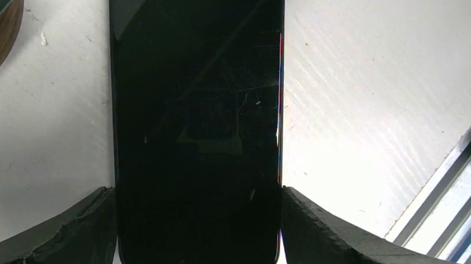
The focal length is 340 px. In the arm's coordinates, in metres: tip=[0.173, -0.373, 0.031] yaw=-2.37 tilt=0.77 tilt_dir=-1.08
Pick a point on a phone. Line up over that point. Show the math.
Phone: at (198, 13)
Going straight down, the gripper lands at: (200, 195)
Error right in the image ≈ -0.002 m
Error up in the image ≈ 0.077 m
Image right, in the arm's axes = (cos(yaw), sin(yaw)) = (cos(-2.37), sin(-2.37)) = (-0.717, -0.697)
Image up, in the arm's axes = (-sin(yaw), cos(yaw)) = (0.697, -0.717)
Move = error right · image right + error up · image up = -0.002 · (-0.717, -0.697) + 0.077 · (0.697, -0.717) = (0.055, -0.054) m
Target = tip + move = (0.173, -0.373) + (0.055, -0.054) = (0.228, -0.427) m
Distance to move = √(0.055² + (-0.054)²) = 0.077 m
Already lined up (within 0.02 m)? 0.077 ≥ 0.02, so no
